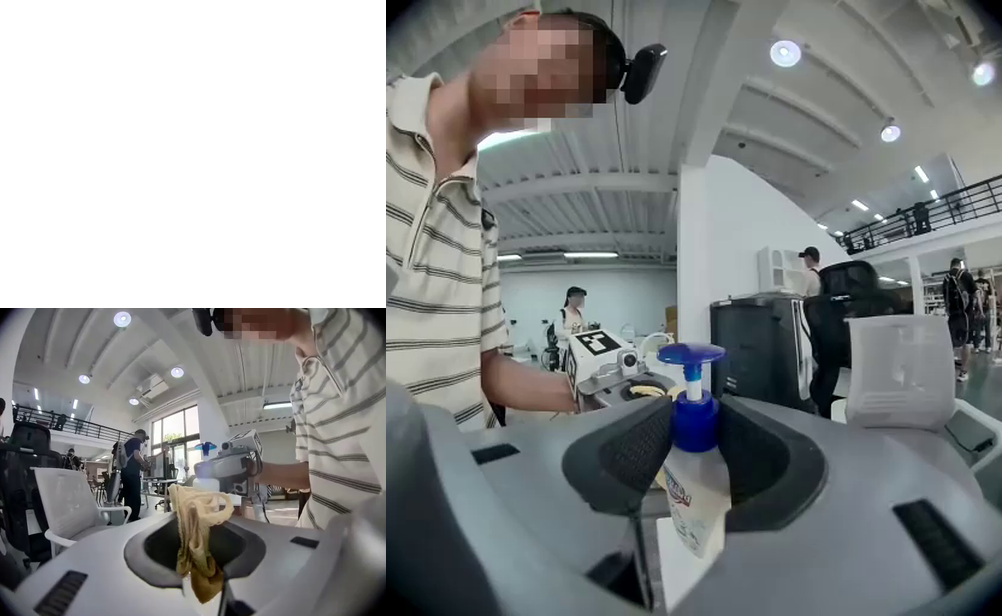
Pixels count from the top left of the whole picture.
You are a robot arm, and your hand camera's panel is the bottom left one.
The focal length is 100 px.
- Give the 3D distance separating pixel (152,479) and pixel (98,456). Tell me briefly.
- The distance is about 16.9 ft.
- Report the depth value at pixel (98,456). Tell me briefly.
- That's 14.2 ft.
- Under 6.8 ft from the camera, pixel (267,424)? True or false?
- false
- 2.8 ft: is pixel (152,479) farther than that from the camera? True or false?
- true
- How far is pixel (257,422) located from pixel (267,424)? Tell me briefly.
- I get 1.1 ft.
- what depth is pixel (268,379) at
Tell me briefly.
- Depth: 5.0 ft.
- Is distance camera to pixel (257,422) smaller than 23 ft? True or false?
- true
